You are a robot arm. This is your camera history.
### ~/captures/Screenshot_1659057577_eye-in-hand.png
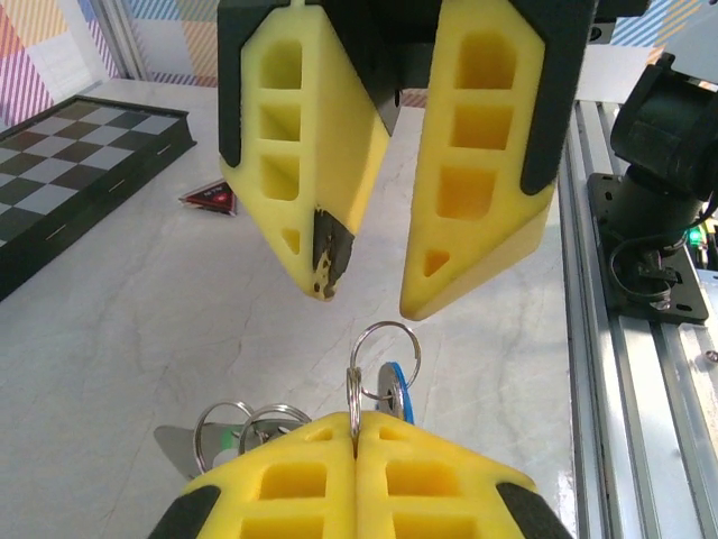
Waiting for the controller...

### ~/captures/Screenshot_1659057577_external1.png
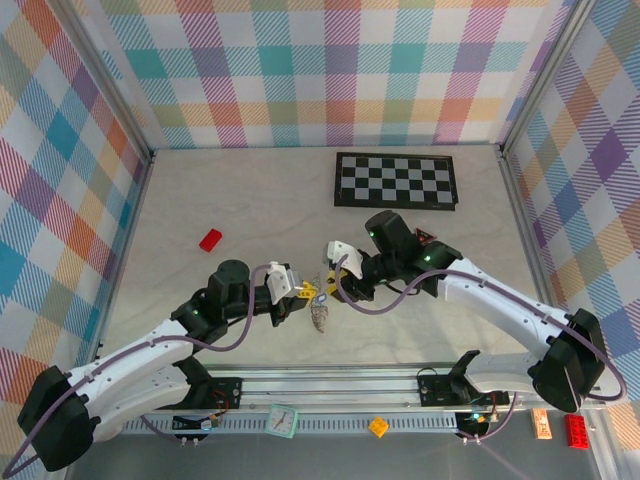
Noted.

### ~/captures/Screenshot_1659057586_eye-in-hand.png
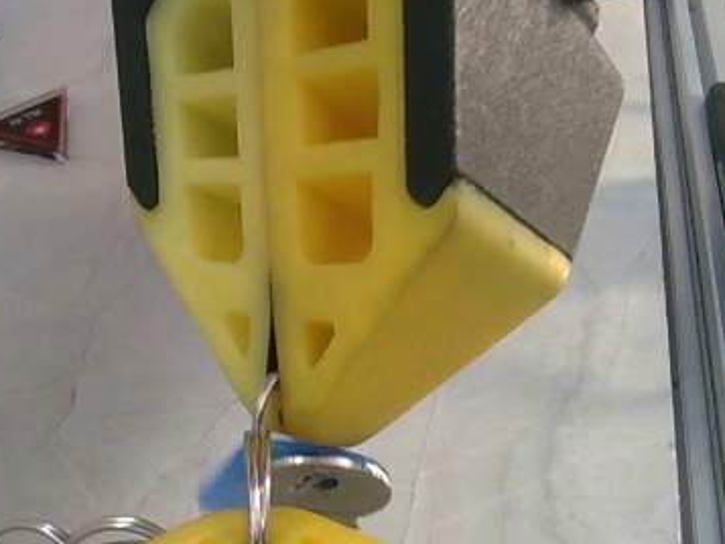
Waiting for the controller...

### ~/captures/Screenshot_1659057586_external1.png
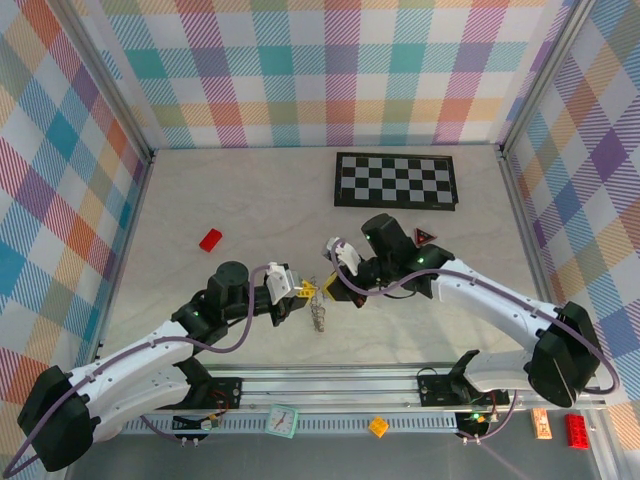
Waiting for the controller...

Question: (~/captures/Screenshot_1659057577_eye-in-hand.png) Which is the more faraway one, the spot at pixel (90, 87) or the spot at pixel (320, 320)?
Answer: spot at pixel (90, 87)

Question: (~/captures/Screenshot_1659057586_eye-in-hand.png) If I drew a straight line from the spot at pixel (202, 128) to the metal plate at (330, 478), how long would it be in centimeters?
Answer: 5.1

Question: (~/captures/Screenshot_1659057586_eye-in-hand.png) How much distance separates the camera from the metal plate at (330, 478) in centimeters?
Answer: 11.2

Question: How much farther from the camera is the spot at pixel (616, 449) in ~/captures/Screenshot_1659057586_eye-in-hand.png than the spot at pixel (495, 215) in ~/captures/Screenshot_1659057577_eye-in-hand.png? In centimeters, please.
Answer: 23.9

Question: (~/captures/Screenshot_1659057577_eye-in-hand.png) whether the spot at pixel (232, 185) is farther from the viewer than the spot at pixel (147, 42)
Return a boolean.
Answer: False

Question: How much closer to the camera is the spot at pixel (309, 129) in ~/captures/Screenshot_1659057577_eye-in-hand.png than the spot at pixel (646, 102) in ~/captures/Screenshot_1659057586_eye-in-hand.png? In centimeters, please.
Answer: 40.9

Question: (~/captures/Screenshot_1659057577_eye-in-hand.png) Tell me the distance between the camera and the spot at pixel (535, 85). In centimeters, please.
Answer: 7.6

